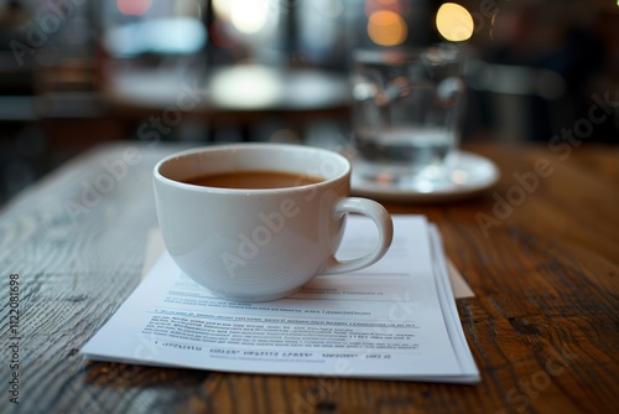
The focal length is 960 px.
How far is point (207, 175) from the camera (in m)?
0.550
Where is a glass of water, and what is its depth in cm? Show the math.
Location: (406, 113)
Edges: (398, 186), (415, 50)
Apparent span = sqrt((415 - 398)^2 + (186 - 50)^2) = 137 px
Actual span ≈ 10.6 cm
Distance from the camera = focal length * actual span / apparent span = 960 * 10.6 / 137 = 74.3 cm
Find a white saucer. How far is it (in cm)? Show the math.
Location: (437, 191)
Edges: (353, 195), (499, 174)
Apparent span = sqrt((499 - 353)^2 + (195 - 174)^2) = 148 px
Actual span ≈ 10.9 cm
Distance from the camera = focal length * actual span / apparent span = 960 * 10.9 / 148 = 70.7 cm
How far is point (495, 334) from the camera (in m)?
0.484
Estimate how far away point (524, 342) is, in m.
0.476
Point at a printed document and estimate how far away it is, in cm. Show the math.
Location: (307, 320)
Edges: (84, 346), (456, 309)
Apparent span = sqrt((456 - 84)^2 + (346 - 309)^2) = 374 px
Actual span ≈ 18.7 cm
Distance from the camera = focal length * actual span / apparent span = 960 * 18.7 / 374 = 48.0 cm
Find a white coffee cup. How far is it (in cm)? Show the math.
Location: (260, 220)
Edges: (159, 215), (391, 227)
Apparent span = sqrt((391 - 159)^2 + (227 - 215)^2) = 232 px
Actual span ≈ 11.8 cm
Distance from the camera = focal length * actual span / apparent span = 960 * 11.8 / 232 = 48.8 cm
